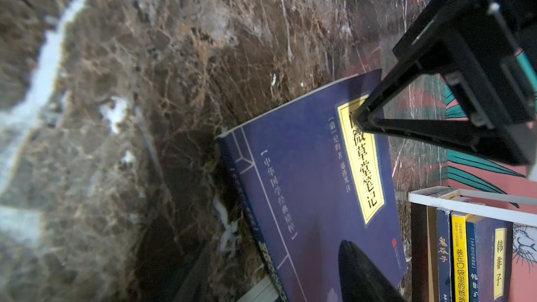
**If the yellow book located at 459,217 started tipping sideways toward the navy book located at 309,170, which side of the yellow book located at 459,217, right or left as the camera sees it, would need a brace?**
Left.

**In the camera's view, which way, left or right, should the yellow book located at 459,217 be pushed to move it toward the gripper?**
Left.

